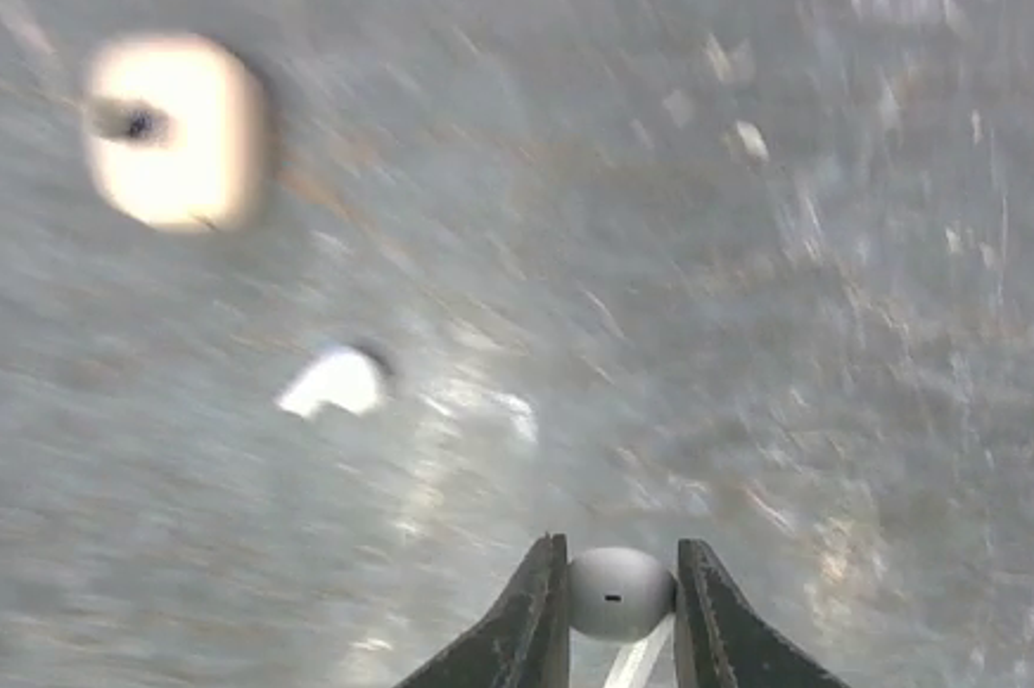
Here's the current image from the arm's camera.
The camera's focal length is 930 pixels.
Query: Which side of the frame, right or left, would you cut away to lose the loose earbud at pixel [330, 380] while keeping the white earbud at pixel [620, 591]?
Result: Left
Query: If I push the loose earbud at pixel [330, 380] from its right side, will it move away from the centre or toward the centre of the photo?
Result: Away from the centre
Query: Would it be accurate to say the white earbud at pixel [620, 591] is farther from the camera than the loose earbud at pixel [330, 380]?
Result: No
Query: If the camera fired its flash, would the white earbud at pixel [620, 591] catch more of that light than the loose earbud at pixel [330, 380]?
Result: Yes
